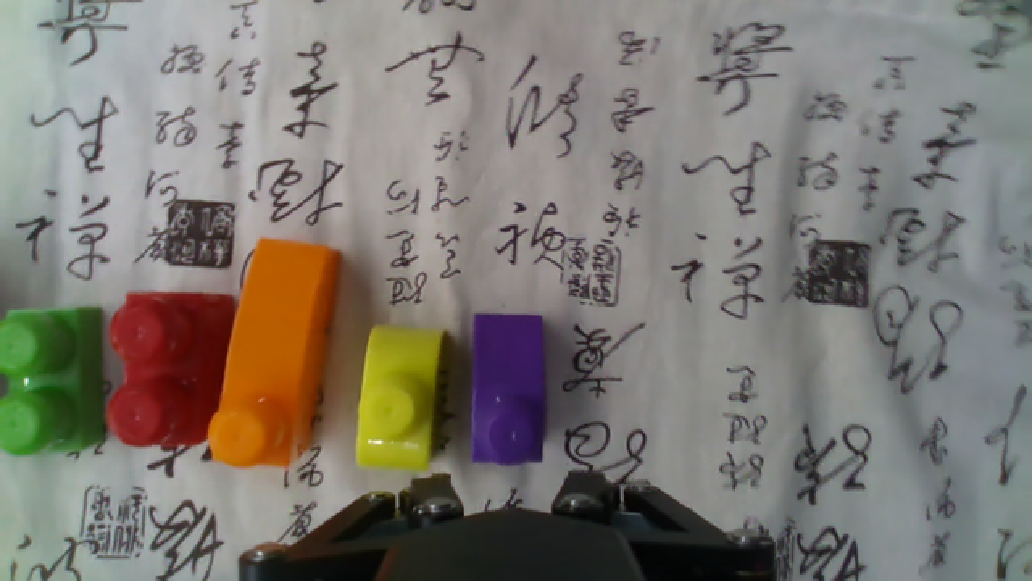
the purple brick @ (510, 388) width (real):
3.0 centimetres
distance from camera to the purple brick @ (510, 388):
30.6 centimetres
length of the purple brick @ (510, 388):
6.6 centimetres
